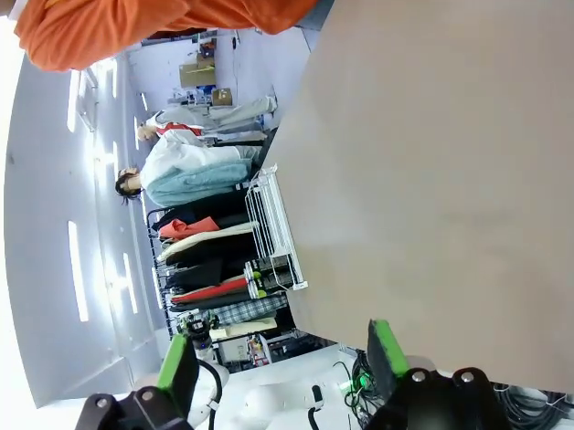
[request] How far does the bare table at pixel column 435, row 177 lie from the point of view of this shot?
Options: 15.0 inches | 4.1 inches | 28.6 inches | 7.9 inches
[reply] 15.0 inches
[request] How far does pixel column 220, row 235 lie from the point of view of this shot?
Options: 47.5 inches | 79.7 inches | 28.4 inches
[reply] 79.7 inches
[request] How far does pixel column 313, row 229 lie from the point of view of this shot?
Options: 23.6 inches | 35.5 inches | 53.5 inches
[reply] 35.5 inches
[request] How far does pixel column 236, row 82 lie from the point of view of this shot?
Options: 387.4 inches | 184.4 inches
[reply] 184.4 inches
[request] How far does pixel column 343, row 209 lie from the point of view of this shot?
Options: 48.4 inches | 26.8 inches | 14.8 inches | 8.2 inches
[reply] 26.8 inches
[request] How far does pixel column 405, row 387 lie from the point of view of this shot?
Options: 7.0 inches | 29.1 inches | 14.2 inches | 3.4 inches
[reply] 3.4 inches
